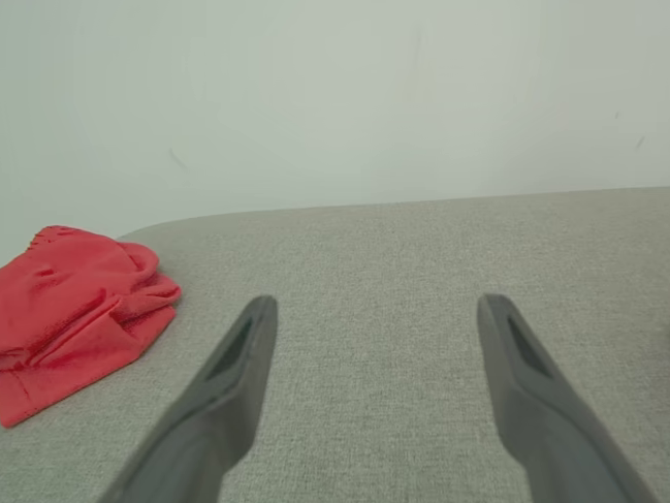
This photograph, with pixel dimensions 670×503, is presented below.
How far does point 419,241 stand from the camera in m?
0.390

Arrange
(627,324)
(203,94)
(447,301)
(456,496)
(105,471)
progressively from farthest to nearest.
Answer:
(203,94) > (447,301) > (627,324) > (105,471) > (456,496)

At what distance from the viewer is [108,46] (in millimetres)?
625

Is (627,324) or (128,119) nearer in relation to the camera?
(627,324)

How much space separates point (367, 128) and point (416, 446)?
18.48 inches

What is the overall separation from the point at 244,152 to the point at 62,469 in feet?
1.545

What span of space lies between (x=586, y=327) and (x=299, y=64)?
462 mm

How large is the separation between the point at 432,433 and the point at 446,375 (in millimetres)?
37

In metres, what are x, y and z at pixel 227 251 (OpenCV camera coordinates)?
(-0.090, 0.000, 0.431)

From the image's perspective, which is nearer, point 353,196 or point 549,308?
point 549,308

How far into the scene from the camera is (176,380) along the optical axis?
0.288m

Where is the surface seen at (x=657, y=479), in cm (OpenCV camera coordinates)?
(13.3, 9.4, 19.0)

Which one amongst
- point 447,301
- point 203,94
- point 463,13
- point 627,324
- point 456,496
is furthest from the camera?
point 203,94

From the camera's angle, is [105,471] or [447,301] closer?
[105,471]

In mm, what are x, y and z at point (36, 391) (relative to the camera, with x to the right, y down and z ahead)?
(-175, 83, 298)

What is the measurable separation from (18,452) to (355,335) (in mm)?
190

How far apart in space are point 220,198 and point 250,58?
18.0cm

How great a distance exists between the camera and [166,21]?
0.606 meters

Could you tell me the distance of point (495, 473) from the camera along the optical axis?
0.669ft

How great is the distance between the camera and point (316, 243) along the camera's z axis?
41.6cm

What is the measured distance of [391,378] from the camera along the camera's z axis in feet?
0.849

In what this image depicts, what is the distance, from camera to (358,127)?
0.627 m

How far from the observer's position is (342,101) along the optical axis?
0.618 metres
